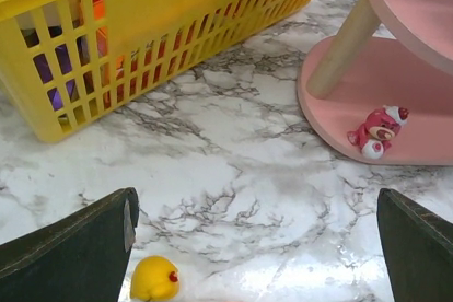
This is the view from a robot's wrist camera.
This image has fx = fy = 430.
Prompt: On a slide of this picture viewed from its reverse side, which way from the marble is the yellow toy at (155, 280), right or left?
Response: right

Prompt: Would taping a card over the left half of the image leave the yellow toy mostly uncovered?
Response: no

